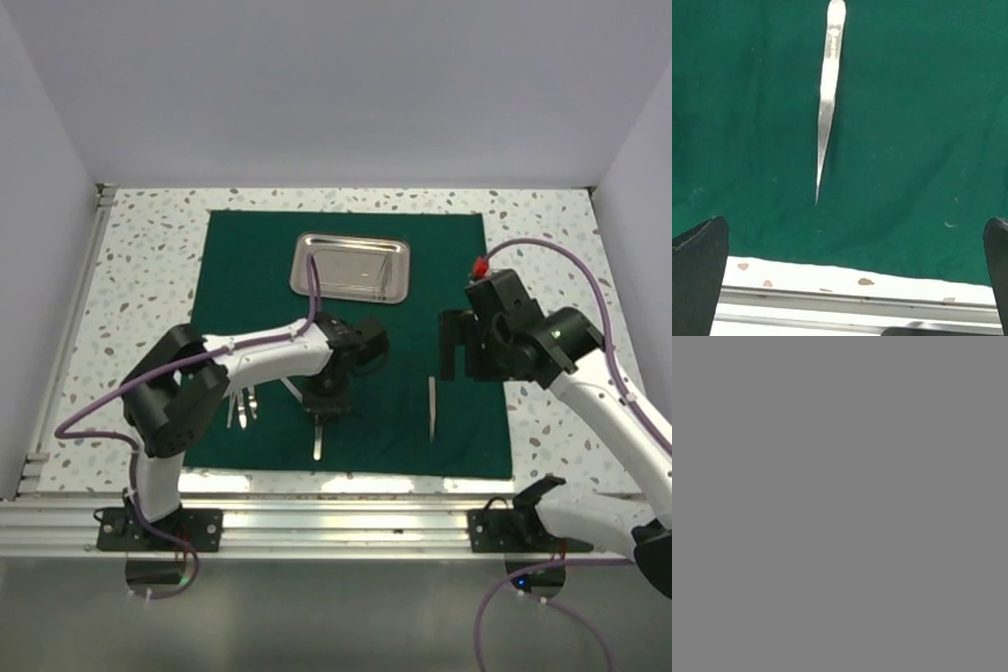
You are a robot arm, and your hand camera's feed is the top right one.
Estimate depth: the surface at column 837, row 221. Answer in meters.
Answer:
Close to 0.335 meters.
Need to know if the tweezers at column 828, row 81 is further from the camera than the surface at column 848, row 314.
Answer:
No.
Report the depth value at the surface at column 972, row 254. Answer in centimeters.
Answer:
Looks like 33.1 centimeters.
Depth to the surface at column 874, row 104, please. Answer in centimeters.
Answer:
30.3 centimeters from the camera.
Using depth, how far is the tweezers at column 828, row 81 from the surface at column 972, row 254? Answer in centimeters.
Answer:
Roughly 16.2 centimeters.
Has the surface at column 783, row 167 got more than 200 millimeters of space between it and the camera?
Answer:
Yes.
